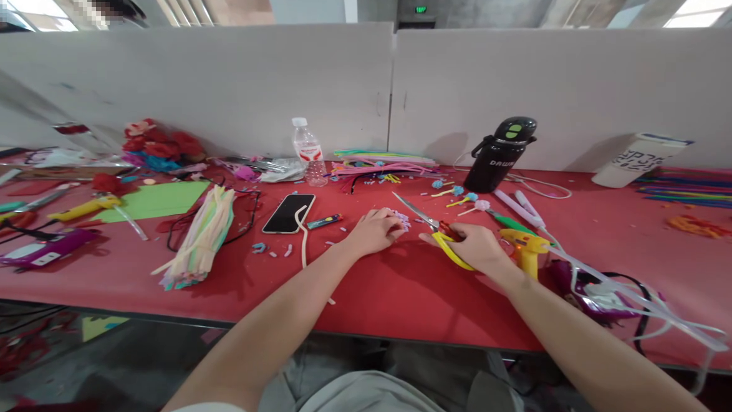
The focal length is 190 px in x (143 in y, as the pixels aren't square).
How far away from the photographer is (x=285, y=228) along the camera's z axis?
0.42 m

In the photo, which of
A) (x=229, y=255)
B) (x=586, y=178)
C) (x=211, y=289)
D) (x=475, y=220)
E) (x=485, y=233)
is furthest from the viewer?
(x=586, y=178)

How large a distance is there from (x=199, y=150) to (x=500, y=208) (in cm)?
94.0

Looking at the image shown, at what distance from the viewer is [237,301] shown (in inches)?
11.90

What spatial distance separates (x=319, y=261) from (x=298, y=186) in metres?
0.36

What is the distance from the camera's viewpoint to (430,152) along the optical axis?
0.60 m

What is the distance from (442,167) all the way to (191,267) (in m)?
0.67

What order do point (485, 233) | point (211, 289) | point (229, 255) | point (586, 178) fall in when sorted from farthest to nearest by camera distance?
1. point (586, 178)
2. point (229, 255)
3. point (211, 289)
4. point (485, 233)

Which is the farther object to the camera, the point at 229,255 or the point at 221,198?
the point at 221,198

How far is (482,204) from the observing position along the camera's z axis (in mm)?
448

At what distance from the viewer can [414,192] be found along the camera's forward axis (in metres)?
0.53

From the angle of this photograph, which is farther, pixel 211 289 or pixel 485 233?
pixel 211 289

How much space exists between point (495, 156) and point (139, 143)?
0.98m

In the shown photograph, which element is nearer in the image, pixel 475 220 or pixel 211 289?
pixel 211 289

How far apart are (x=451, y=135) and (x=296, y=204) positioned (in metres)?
0.50

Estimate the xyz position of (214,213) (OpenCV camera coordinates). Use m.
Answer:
(-0.319, 0.022, 0.422)

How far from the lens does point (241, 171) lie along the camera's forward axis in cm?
64.0

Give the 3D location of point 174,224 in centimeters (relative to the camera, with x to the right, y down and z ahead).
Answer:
(-42.8, 5.4, 45.3)

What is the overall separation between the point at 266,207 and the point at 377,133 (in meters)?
0.42

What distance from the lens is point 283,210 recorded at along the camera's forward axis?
0.46 m

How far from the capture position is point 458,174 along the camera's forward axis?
23.86 inches

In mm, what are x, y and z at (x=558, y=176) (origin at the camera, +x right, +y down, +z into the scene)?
(623, -129, 596)

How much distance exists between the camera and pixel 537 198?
1.622ft
